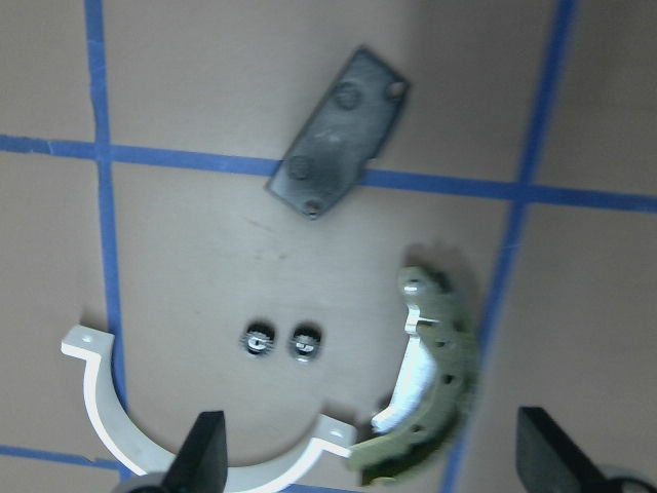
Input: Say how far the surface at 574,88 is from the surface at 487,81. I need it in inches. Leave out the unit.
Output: 1.8
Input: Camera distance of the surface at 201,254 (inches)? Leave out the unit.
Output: 11.7
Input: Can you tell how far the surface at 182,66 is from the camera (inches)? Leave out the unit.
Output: 10.2
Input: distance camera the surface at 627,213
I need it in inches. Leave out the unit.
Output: 10.6
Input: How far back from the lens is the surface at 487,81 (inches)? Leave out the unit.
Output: 9.9
